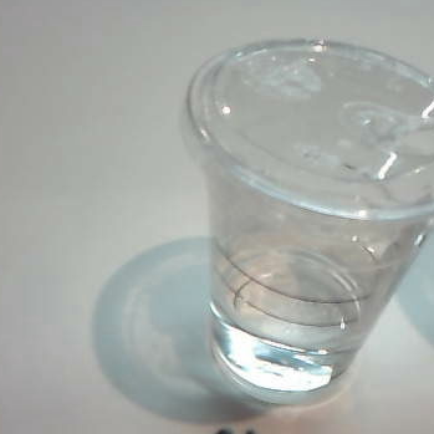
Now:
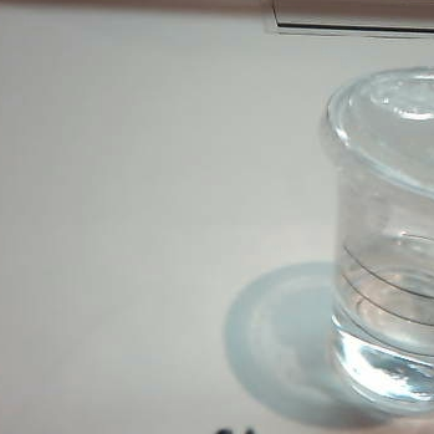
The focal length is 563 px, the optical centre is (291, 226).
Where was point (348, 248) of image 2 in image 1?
[221, 248]
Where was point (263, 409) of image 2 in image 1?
[133, 407]
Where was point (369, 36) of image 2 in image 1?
out of view
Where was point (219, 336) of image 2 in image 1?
[88, 326]
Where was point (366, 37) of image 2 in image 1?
out of view
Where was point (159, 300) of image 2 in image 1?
[20, 286]
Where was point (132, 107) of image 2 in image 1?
out of view
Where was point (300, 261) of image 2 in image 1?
[183, 237]
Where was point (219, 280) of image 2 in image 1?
[91, 261]
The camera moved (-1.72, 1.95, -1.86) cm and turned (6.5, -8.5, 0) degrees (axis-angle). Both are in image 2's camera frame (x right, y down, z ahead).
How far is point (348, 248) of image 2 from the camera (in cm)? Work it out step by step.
Same point in image 1: (221, 248)
Lens distortion: small
With the camera's turn undone = (221, 248) rotated by (-6.5, 8.5, 0) degrees = (305, 312)
Disparity in y = 312 - 248 = 64 px
Pixels from centre = 312 - 226 = 86 px
Depth = (focal length * move down - pixels from centre * move ahead) / disparity = (563 * 1.95 - 86 * (-1.86)) / 64 = (1097.85 - (-159.96)) / 64 = 1257.81 / 64 = 19.7 cm
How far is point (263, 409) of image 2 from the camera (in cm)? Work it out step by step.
Same point in image 1: (133, 407)
Lens distortion: small
With the camera's turn undone = (133, 407) rotated by (-6.5, 8.5, 0) degrees = (215, 474)
Disparity in y = 474 - 409 = 65 px
Pixels from centre = 474 - 226 = 248 px
Depth = (focal length * move down - pixels from centre * move ahead) / disparity = (563 * 1.95 - 248 * (-1.86)) / 65 = (1097.85 - (-461.28)) / 65 = 1559.13 / 65 = 24.0 cm
